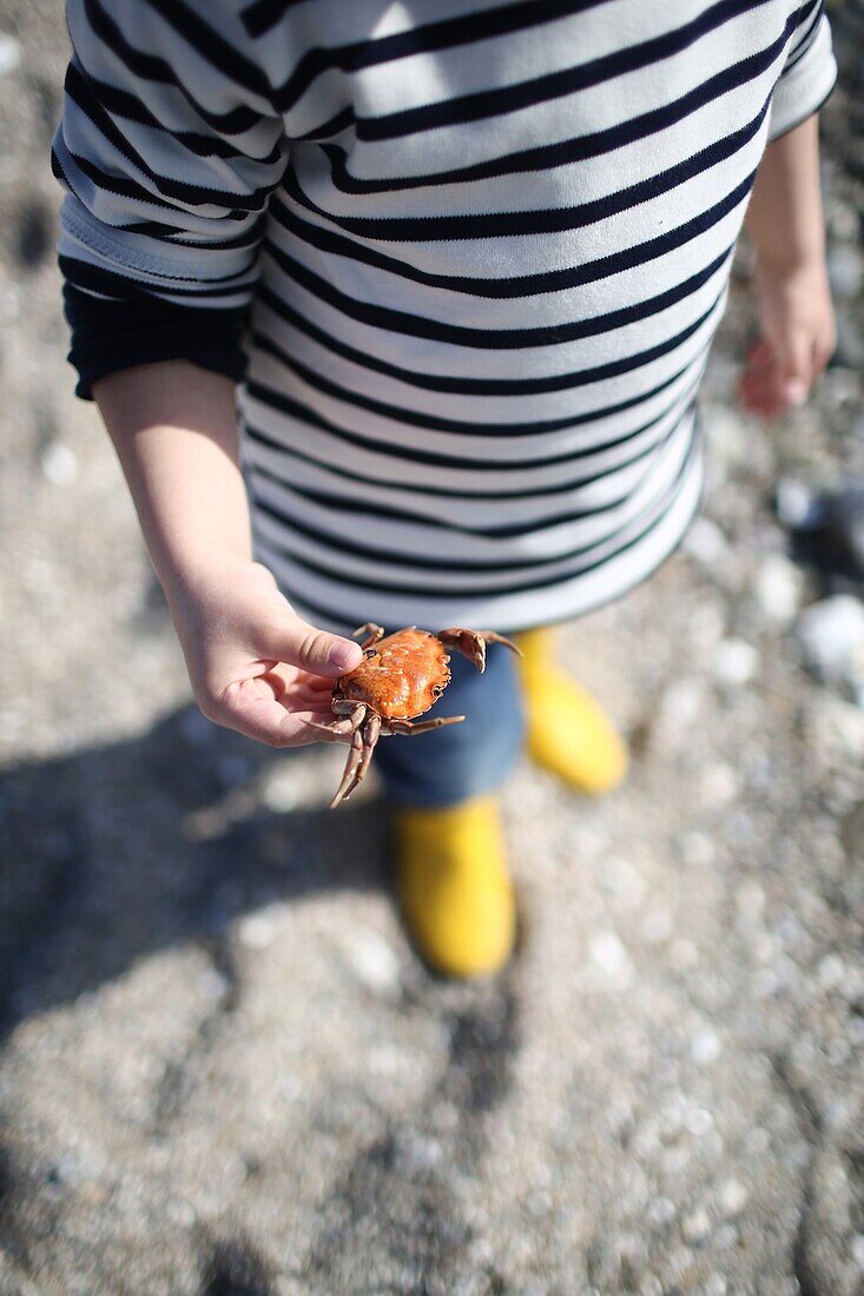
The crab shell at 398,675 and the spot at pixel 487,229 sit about 18.3 cm from each other.
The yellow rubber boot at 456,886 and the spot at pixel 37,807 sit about 31.6 cm from each other.
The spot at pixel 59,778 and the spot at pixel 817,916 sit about 57.9 cm from each other.
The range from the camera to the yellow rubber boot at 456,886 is 83.2 cm.
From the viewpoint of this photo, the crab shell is 47.1 cm away.
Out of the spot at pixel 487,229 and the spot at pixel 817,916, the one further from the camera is the spot at pixel 817,916.
